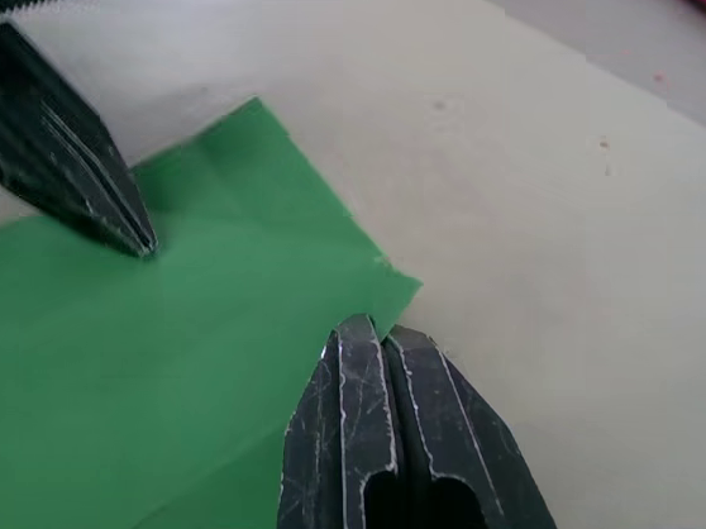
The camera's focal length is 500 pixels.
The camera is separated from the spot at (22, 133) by 12.5 cm.
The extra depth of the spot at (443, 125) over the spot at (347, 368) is 10.1 cm.
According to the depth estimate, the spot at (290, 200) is 13.6 cm from the camera.
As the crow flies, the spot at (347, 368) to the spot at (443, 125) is 12.4 cm.
